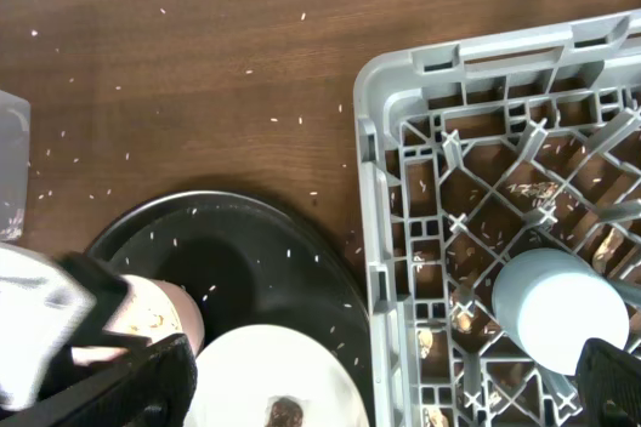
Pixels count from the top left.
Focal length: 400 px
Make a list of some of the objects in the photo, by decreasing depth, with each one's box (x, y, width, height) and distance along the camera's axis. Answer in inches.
1. black round tray: [87, 190, 287, 229]; 14.7 in
2. peanut: [418, 330, 15, 29]; 12.8 in
3. peanut: [452, 312, 20, 22]; 12.7 in
4. peanut: [591, 227, 33, 47]; 11.8 in
5. light blue cup: [492, 249, 137, 127]; 8.3 in

